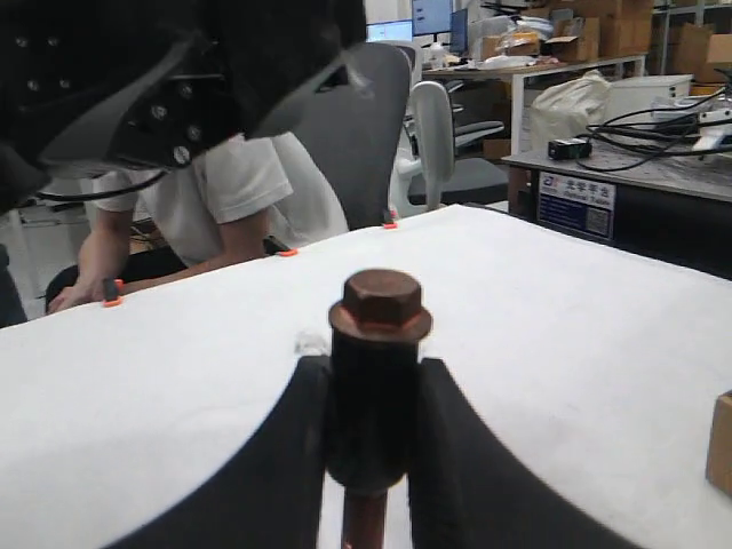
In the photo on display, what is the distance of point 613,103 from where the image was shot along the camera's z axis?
3324 millimetres

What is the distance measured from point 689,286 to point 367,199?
0.752m

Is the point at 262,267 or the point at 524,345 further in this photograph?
the point at 262,267

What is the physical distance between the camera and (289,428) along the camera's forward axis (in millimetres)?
85

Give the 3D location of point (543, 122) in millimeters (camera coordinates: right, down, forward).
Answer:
(980, -711, 3164)

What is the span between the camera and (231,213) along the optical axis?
0.786 metres

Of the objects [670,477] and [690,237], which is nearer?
[670,477]

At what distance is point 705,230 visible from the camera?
1.842 ft

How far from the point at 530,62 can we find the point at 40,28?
3.445 metres

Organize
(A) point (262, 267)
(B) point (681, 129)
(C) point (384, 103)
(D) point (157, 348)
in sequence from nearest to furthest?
(D) point (157, 348) → (A) point (262, 267) → (B) point (681, 129) → (C) point (384, 103)

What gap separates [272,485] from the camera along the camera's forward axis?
71mm

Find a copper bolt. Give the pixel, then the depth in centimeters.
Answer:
[378,302], 9.9 centimeters

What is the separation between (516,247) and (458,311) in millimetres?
170

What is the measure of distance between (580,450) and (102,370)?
362 millimetres

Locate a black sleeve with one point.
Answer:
(368, 413)

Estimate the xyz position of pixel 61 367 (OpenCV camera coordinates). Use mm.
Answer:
(-256, 99, 461)

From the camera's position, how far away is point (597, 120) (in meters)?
3.141

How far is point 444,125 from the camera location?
115.4 cm

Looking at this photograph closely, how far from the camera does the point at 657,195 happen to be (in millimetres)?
601
